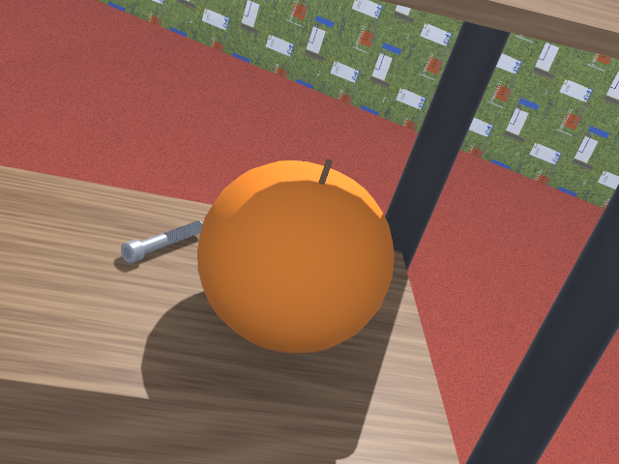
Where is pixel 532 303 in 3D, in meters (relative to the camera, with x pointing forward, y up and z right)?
(2.895, -0.203, 0.637)

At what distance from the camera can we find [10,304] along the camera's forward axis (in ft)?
1.301

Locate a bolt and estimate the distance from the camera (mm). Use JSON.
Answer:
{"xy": [158, 242], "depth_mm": 445}

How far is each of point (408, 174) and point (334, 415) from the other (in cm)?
13.9

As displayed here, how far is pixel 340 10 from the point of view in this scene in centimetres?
343.4

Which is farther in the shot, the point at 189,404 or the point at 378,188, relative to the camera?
the point at 378,188

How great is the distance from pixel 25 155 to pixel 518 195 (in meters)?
1.609

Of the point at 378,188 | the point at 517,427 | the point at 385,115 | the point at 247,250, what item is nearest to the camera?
the point at 517,427

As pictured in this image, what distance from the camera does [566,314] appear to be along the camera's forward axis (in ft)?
1.040

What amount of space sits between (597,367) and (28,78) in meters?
1.871

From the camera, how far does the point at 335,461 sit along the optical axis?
378 mm

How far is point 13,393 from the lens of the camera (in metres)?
0.360

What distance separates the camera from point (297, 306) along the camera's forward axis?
1.238 ft

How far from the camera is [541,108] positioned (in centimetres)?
339.7

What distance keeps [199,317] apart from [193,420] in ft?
0.194

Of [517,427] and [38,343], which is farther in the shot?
[38,343]

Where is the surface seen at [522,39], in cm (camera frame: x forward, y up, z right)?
(330.3, 62.9, 69.5)

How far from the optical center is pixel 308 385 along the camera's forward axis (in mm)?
408
